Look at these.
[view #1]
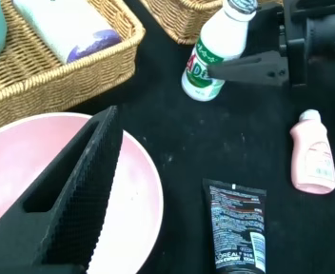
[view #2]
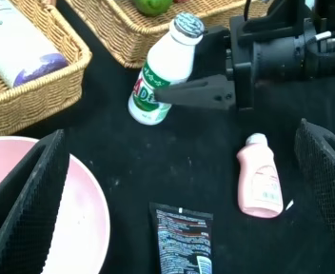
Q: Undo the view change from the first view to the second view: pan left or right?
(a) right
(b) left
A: b
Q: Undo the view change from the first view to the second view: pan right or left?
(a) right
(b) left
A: b
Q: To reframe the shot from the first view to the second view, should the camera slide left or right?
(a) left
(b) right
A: b
